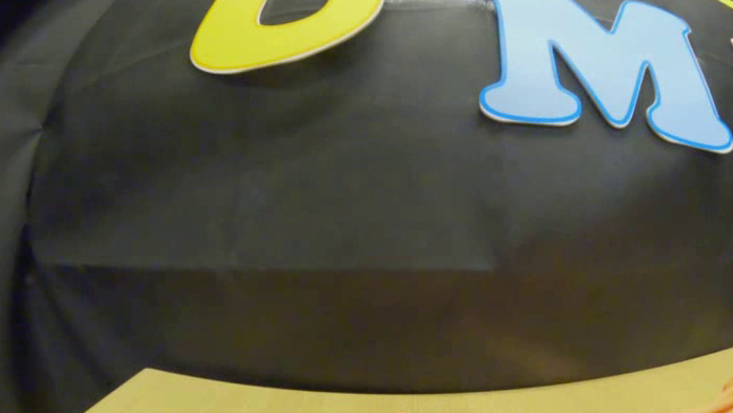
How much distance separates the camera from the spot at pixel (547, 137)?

13.5 inches or so.

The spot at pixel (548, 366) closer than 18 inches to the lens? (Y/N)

Y

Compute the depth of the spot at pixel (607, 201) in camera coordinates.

13.0 inches or so.

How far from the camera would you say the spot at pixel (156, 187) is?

The camera is 15.8 inches from the spot at pixel (156, 187).

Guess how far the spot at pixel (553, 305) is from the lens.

Around 12.7 inches.

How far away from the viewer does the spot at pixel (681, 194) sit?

Roughly 12.5 inches.

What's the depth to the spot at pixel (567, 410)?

Looks like 9.7 inches.

